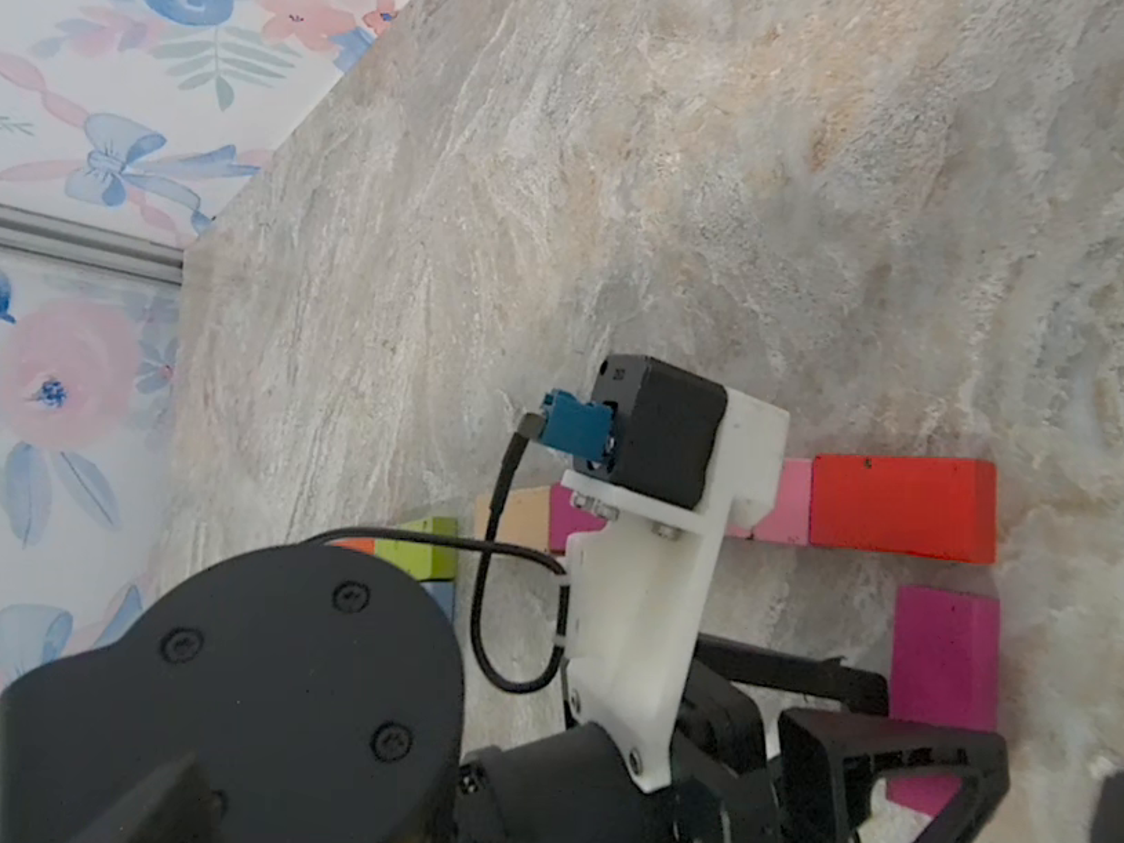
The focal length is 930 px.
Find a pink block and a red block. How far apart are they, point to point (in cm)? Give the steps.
Pink block: pixel (944, 628), depth ≈ 28.7 cm
Red block: pixel (916, 508), depth ≈ 30.2 cm
Offset in the image plane ≈ 3.2 cm
Depth offset = 30.2 − 28.7 = 1.5 cm
Total distance = √(offset in the image plane² + depth offset²) = √(3.2² + 1.5²) = 3.5 cm
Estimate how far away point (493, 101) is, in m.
0.573
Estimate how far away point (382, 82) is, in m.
0.688
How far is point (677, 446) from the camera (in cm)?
23.1
